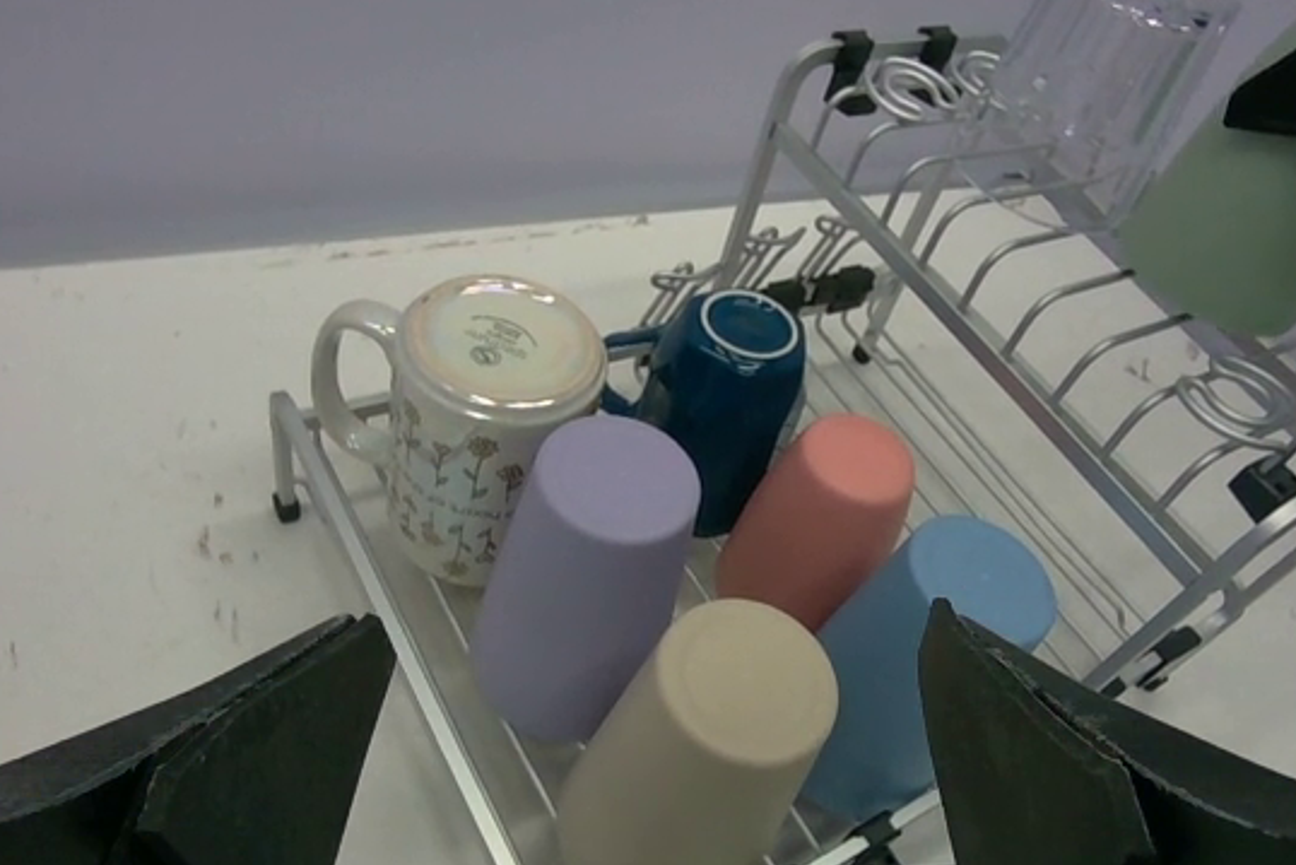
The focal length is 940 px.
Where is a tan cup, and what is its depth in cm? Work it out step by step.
Pixel: (685, 784)
Edges: (612, 714), (783, 817)
Apparent size = √((783 − 612)² + (817 − 714)²) = 200 px
Actual size ≈ 6.6 cm
Distance = focal length × actual size / apparent size = 940 × 6.6 / 200 = 31.0 cm
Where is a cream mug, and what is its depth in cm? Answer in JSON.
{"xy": [497, 362], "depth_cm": 37.1}
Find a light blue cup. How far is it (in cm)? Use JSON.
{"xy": [969, 562], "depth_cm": 34.9}
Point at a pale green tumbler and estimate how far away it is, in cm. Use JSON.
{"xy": [1251, 220], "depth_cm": 32.8}
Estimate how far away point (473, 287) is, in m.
0.391
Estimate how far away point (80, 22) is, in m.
0.508
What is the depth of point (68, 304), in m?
0.544
